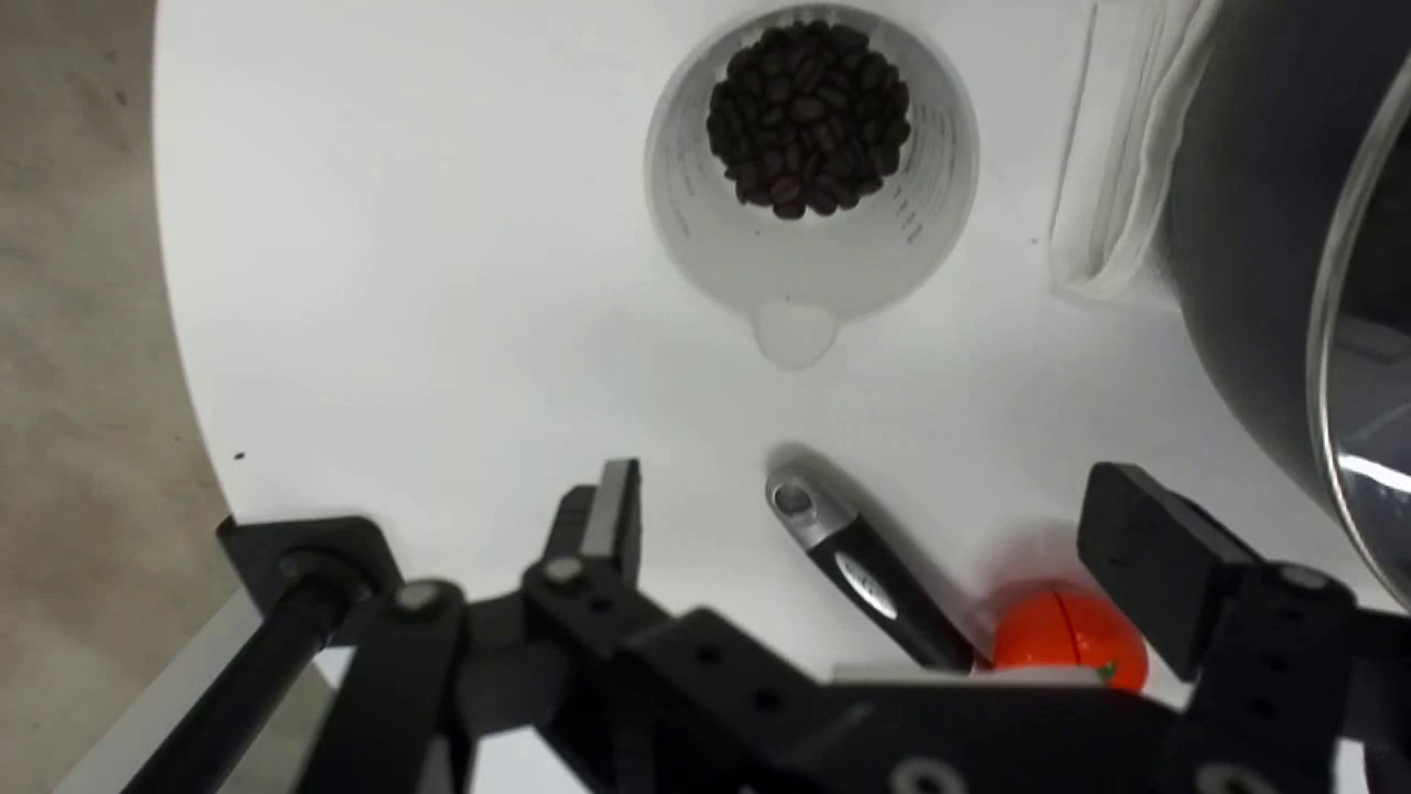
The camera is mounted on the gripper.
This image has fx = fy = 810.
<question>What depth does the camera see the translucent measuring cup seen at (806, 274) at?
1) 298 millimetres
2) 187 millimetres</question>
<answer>1) 298 millimetres</answer>
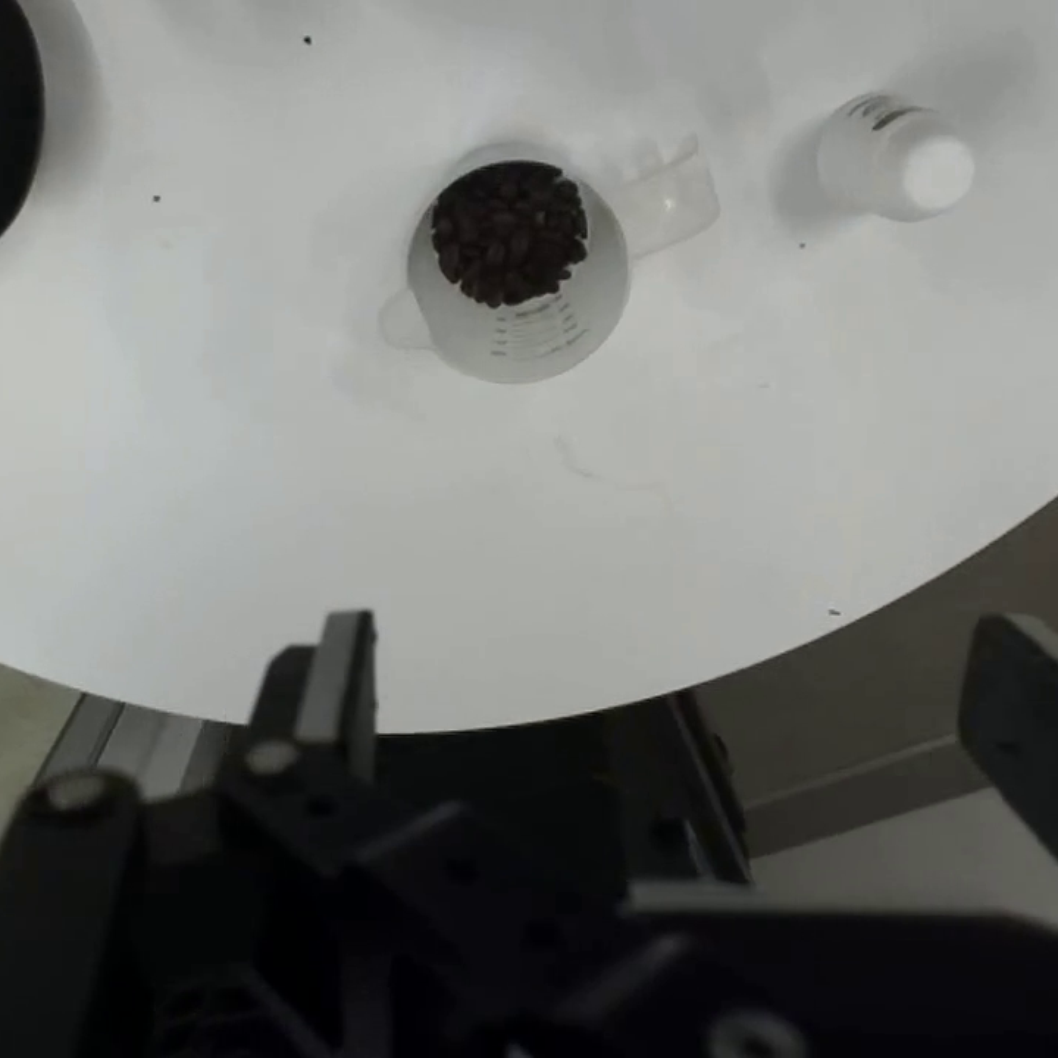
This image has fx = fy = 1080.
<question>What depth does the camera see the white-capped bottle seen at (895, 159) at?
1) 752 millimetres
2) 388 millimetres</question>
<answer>2) 388 millimetres</answer>
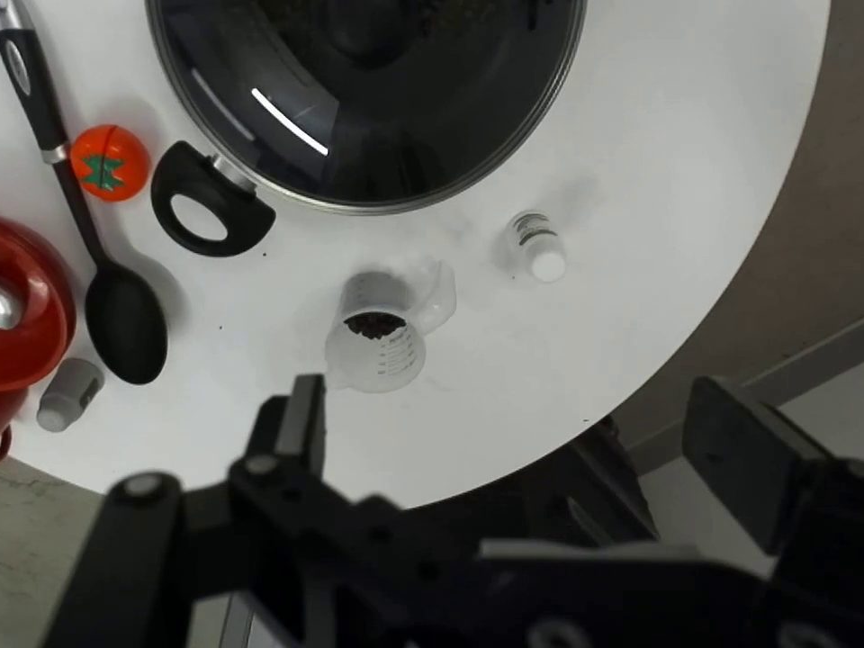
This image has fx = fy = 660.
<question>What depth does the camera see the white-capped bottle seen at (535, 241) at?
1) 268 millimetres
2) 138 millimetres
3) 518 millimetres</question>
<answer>3) 518 millimetres</answer>
